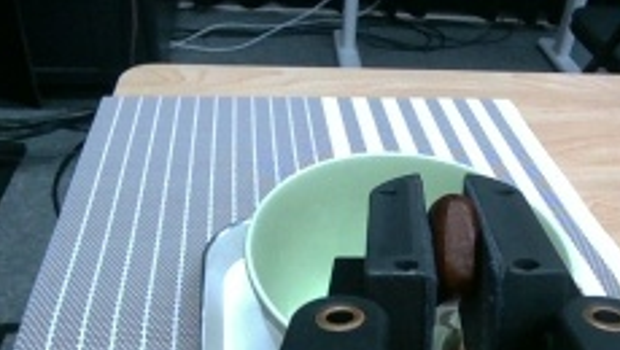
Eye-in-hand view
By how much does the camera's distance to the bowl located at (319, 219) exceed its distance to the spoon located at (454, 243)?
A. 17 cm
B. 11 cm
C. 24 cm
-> A
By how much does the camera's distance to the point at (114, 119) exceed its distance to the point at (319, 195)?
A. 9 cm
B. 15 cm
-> B
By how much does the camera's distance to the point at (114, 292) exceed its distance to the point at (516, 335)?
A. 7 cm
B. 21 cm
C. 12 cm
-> B
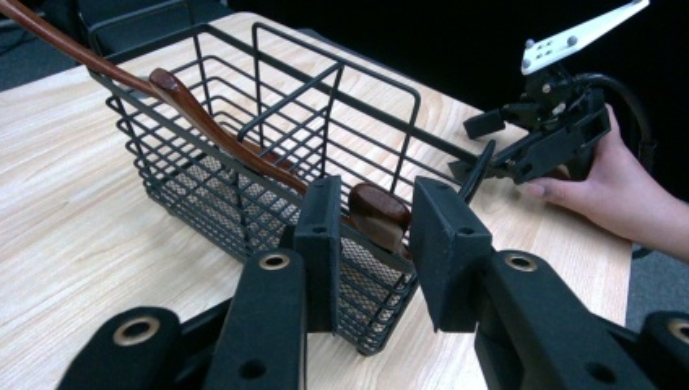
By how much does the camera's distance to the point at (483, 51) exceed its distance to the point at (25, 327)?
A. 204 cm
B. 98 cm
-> B
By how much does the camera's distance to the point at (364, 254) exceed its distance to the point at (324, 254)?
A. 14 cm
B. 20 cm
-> B
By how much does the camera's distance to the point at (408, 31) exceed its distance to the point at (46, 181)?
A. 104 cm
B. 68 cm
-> A
